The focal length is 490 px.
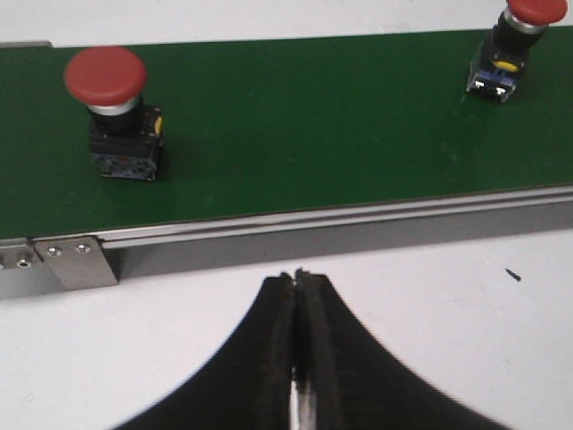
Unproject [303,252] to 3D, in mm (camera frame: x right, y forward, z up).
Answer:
(12, 364, -27)

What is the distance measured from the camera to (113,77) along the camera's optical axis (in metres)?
0.24

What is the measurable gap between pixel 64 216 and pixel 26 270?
82 millimetres

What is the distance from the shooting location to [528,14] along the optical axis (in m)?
0.29

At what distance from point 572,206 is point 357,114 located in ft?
0.67

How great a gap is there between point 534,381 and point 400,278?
0.11 metres

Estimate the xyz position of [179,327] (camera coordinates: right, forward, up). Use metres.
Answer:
(-0.070, 0.329, -0.074)

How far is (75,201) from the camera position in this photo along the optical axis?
29.0 centimetres

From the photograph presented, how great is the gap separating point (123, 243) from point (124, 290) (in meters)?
0.06

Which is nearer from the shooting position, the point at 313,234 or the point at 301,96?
the point at 301,96

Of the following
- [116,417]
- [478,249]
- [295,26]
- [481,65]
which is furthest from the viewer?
[295,26]

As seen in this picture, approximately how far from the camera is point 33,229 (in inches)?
11.00

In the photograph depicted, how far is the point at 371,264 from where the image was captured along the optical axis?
1.191 feet

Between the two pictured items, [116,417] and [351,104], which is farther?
[351,104]

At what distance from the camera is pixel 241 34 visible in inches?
18.54

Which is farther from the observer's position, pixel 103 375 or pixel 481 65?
pixel 481 65

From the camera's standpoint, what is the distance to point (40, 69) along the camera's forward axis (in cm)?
33.8

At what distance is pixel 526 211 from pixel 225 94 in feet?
0.84

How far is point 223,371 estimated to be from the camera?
0.08 meters

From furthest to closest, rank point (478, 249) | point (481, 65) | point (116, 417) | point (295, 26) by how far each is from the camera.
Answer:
point (295, 26) → point (478, 249) → point (481, 65) → point (116, 417)

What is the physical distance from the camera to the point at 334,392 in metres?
0.07

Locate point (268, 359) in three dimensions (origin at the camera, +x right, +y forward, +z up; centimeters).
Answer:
(-0.3, 8.1, -2.3)

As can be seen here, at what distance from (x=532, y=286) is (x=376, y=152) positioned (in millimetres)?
157
